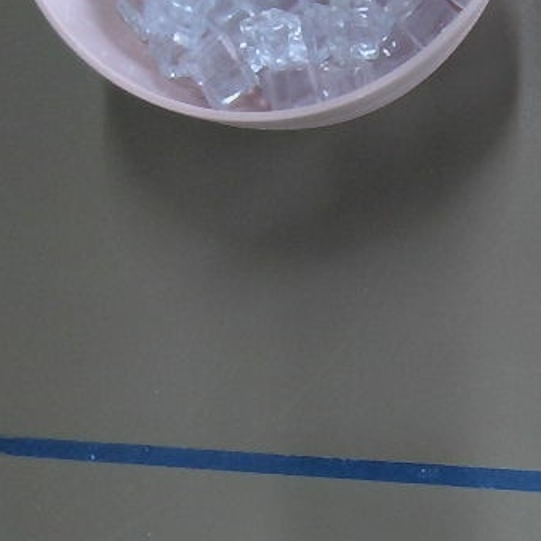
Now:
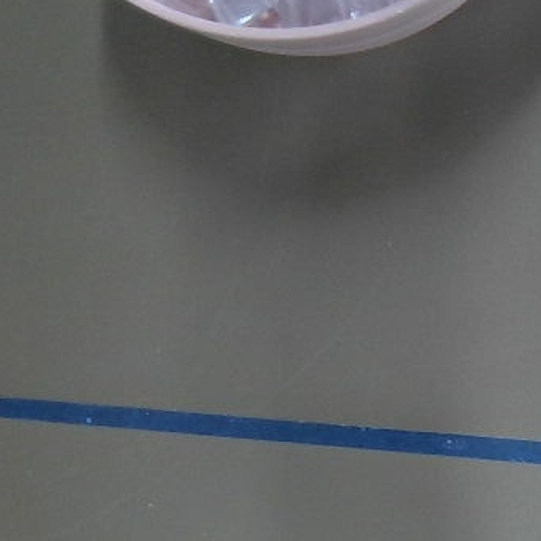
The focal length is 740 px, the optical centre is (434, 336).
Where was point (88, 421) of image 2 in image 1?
[93, 458]
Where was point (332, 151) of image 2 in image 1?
[312, 208]
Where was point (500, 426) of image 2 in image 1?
[469, 456]
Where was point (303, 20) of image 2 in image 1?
[281, 97]
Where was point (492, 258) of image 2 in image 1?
[458, 302]
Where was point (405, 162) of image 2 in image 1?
[379, 217]
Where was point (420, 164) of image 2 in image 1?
[392, 218]
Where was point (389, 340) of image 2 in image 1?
[367, 378]
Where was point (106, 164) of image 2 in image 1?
[109, 224]
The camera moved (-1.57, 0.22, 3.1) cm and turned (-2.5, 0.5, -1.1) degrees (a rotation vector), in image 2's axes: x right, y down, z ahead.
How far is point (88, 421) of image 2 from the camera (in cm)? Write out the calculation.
Match in image 1: (93, 458)
Lens distortion: small
With the camera's turn undone = (93, 458) rotated by (2.5, -0.5, 1.1) degrees = (85, 419)
Parallax in x = 85 - 88 = -3 px, too small to triangulate
Depth ≈ 33.8 cm
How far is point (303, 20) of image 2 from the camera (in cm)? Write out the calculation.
Match in image 1: (281, 97)
Lens distortion: small
With the camera's turn undone = (281, 97) rotated by (2.5, -0.5, 1.1) degrees = (277, 57)
Parallax in y = 57 - 20 = 37 px
Pixels from centre = 57 - 336 = -279 px
Depth = (focal length * move down - pixels from centre * move ahead) / parallax = (740 * 0.22 - (-279) * 3.1) / 37 = (162.8 - (-864.9)) / 37 = 1027.7 / 37 = 27.8 cm
